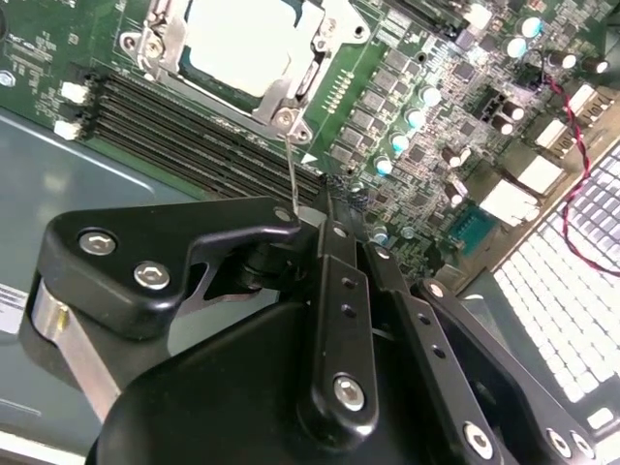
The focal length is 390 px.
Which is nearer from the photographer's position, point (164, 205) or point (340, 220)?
point (164, 205)

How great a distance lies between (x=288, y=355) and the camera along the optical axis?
7.4 cm

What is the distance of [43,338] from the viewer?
0.257 feet

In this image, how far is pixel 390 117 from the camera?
19.5 cm

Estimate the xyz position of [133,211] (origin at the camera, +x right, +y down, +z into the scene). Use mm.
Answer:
(-38, -4, 84)

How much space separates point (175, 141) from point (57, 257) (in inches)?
5.89

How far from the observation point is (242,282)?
0.108 metres

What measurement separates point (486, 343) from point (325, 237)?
0.051 meters

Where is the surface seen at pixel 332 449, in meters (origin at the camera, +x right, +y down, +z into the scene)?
(0.004, 0.034, 0.060)

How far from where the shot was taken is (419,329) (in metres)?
0.087

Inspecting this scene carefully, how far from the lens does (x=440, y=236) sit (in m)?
0.229

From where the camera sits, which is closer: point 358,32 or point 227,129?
point 358,32

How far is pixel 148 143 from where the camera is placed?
0.205 m

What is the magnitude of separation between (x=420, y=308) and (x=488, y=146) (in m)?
0.139

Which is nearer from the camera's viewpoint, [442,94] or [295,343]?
[295,343]

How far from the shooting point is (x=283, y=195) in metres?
0.218

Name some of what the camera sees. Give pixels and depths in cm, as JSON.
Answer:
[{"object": "green circuit board", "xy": [426, 87], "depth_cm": 18.5}, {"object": "locking lever", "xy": [289, 165], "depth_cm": 20.9}]

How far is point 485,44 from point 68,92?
0.196 meters
